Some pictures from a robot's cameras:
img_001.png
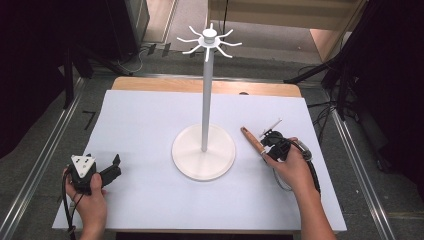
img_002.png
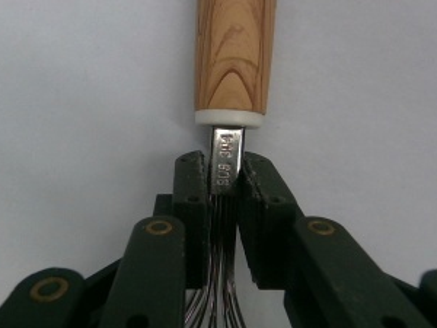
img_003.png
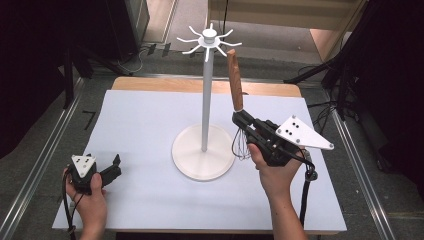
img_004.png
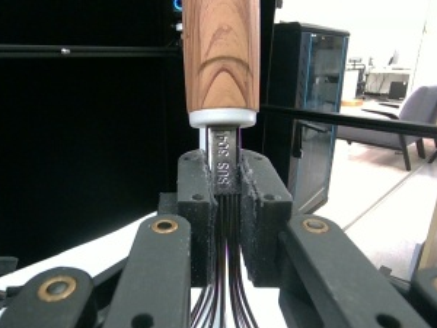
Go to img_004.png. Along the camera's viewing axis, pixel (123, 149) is 52.1 in out.
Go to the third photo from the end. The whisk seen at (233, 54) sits 3.0 in from the camera.
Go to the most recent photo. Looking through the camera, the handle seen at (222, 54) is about 3.6 in away.
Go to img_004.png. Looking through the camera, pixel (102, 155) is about 49.6 in away.
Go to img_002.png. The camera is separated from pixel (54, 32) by 3.9 in.
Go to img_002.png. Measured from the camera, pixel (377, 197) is 4.5 in away.
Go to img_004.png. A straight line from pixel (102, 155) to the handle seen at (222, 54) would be 49.6 in long.
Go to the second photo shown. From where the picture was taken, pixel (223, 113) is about 3.0 in away.
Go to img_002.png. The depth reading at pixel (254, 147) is 4.3 in.
